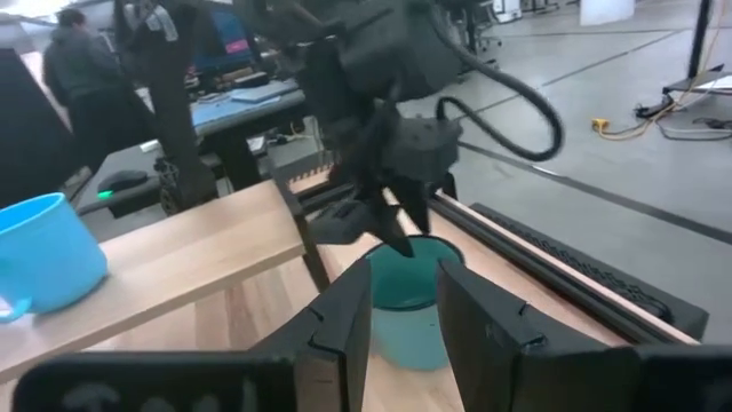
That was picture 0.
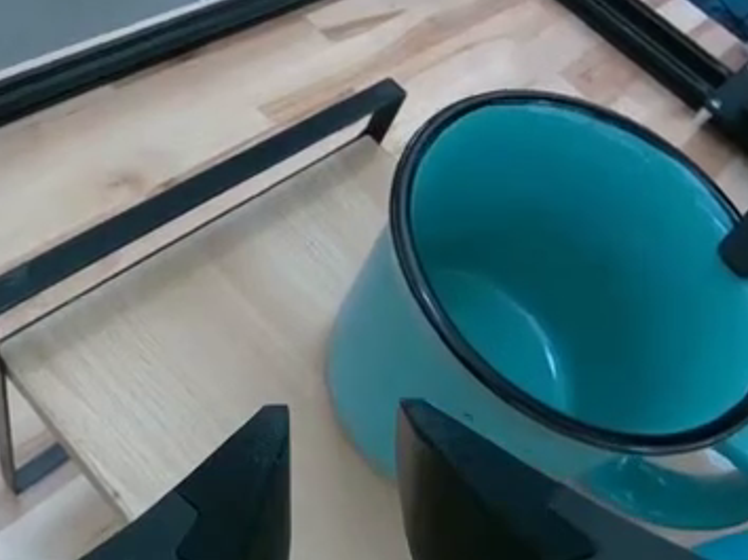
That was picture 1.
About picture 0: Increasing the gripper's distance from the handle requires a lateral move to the right.
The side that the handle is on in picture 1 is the right.
